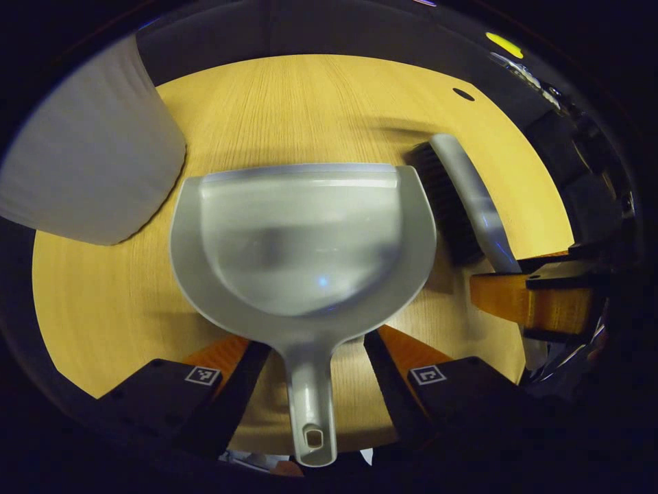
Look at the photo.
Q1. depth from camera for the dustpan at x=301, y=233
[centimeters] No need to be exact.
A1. About 15 cm.

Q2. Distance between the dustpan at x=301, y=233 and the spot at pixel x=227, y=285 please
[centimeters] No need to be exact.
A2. About 7 cm.

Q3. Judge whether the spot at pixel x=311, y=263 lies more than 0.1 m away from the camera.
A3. Yep.

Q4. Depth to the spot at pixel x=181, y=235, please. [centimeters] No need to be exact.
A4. About 12 cm.

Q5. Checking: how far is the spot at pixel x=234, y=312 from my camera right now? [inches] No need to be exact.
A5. About 5 in.

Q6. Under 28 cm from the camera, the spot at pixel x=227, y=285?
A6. Yep.

